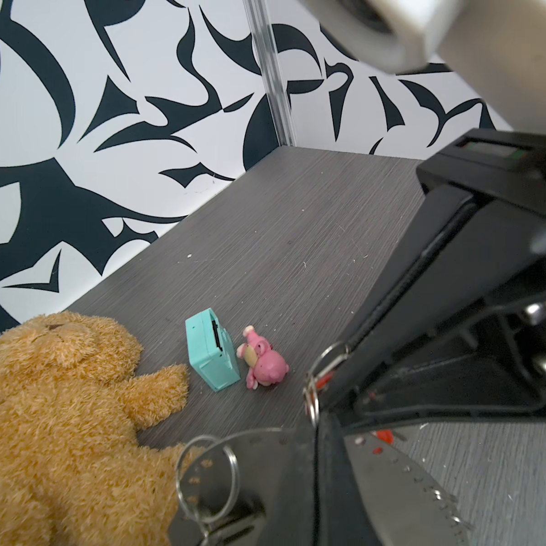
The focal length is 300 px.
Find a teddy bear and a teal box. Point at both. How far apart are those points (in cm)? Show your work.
Teddy bear: at (43, 463), depth ~ 22.5 cm
Teal box: at (210, 351), depth ~ 29.7 cm
Offset in the image plane ~ 11.4 cm
Depth offset = 29.7 - 22.5 = 7.2 cm
Total distance = sqrt(offset in the image plane**2 + depth offset**2) = sqrt(11.4**2 + 7.2**2) = 13.5 cm
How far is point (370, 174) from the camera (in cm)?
59.9
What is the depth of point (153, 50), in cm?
54.3
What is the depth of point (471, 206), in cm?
8.7
